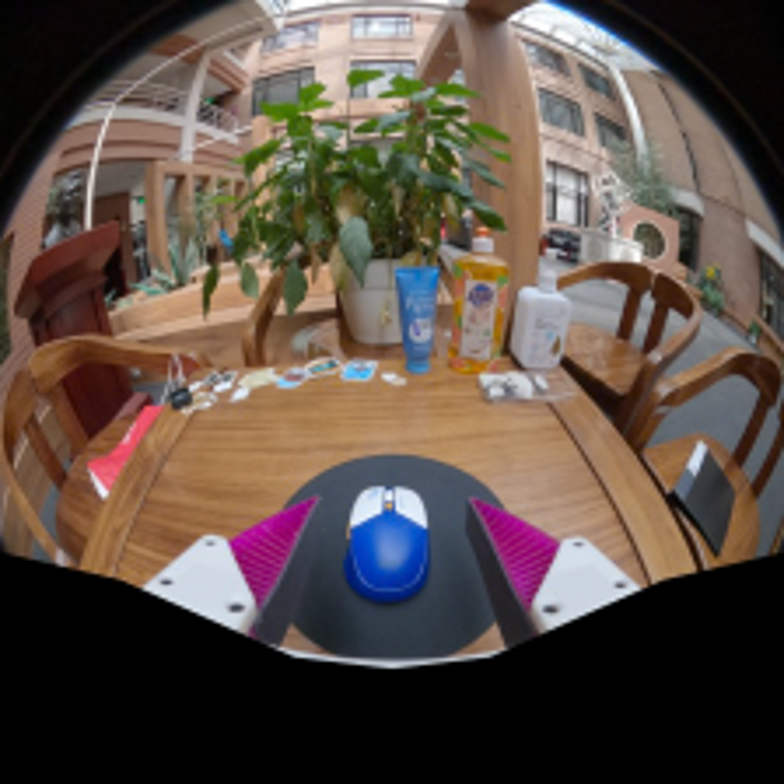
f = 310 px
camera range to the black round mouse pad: 18.0 cm
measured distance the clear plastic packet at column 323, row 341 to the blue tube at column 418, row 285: 74.6 cm
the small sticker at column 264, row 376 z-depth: 47.7 cm
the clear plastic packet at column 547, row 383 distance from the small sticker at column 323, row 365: 35.7 cm
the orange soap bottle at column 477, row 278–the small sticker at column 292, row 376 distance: 31.7 cm
